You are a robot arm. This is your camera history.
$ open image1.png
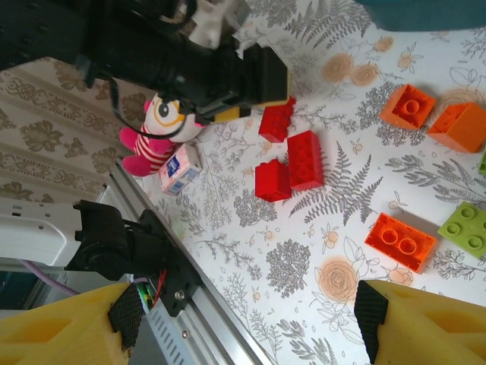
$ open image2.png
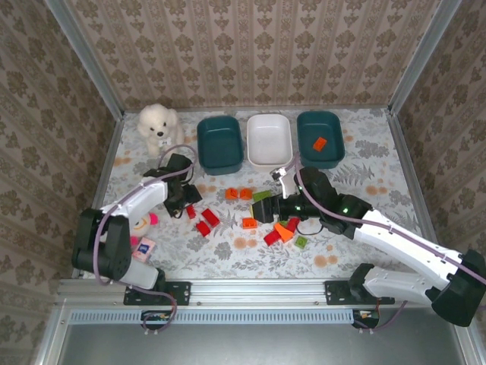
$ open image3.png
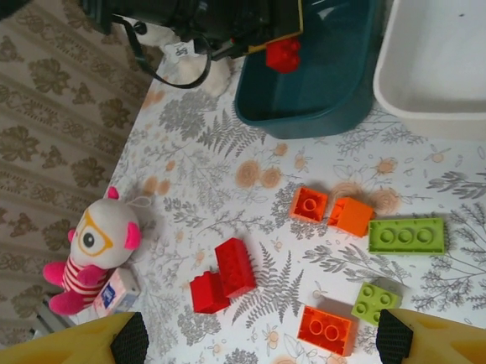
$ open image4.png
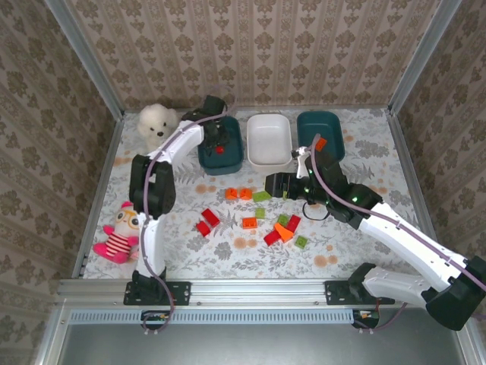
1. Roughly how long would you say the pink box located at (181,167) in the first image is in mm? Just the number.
83
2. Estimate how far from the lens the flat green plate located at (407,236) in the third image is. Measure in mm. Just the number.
296
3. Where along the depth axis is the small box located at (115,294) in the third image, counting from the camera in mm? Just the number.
488
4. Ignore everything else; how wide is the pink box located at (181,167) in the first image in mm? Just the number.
53
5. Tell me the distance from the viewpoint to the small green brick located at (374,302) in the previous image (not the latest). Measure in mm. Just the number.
284
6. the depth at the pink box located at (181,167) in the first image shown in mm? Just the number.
471
